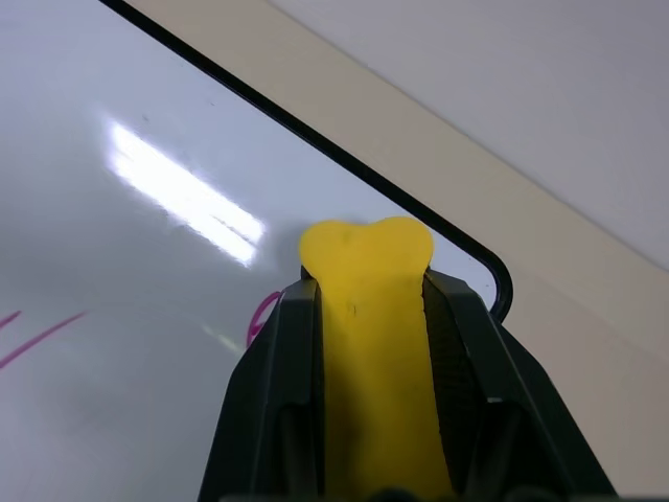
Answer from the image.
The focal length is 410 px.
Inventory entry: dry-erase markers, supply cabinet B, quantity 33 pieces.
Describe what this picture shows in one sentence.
A black gripper holds a yellow object in front of a glossy whiteboard with a black edge and a few pink marker lines, next to a tan wall.

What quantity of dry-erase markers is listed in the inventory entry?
33 pieces

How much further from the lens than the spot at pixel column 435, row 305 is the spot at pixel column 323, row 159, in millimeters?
around 46 mm

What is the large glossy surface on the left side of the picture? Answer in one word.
Whiteboard

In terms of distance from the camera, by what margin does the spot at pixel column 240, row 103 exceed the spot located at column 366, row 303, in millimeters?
around 37 mm

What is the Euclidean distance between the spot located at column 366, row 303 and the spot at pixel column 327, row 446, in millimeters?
around 31 mm

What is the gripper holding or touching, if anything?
A yellow object with a rounded, lobed end

